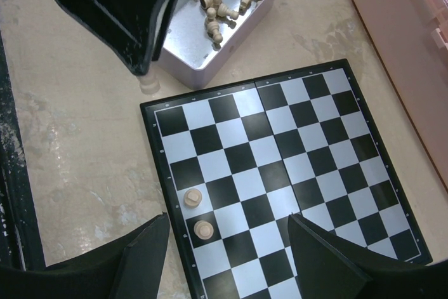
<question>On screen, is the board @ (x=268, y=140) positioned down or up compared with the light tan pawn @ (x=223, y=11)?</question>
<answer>down</answer>
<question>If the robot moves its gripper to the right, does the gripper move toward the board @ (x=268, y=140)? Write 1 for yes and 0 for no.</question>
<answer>1</answer>
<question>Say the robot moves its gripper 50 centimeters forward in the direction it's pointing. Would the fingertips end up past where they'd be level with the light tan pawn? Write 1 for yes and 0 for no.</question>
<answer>1</answer>
